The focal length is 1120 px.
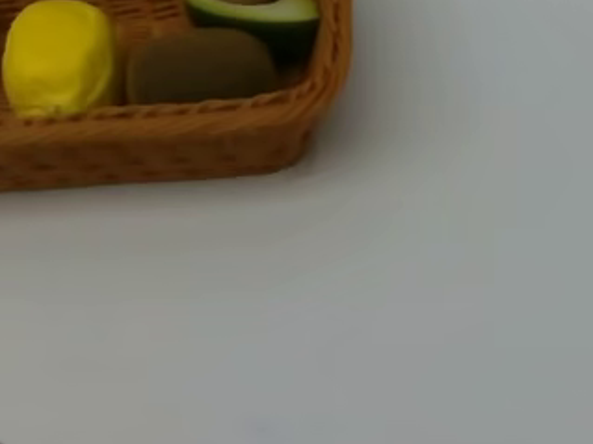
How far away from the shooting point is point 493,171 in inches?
22.75

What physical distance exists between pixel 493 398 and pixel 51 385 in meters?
0.204

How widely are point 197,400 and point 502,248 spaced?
16.3 centimetres

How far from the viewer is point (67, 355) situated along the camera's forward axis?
1.775ft

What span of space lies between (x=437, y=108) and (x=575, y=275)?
0.143 metres

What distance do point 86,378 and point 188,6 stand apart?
0.739 ft

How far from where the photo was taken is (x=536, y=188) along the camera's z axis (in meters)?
0.564

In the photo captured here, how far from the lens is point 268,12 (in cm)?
62.0

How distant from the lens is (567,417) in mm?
470

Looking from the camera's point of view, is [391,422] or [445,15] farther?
[445,15]

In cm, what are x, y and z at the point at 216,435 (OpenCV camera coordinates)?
(-3.5, 9.3, 49.4)

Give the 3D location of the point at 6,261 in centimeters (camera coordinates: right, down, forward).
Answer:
(-14.9, 2.0, 59.2)

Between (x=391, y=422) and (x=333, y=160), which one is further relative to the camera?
(x=333, y=160)

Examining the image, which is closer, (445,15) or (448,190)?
(448,190)

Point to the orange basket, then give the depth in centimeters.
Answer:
(80, 143), 57.4 centimeters

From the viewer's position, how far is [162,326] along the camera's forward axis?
0.544 meters

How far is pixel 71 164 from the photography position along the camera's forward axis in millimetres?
598

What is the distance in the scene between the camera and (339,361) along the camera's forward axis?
51.0 centimetres
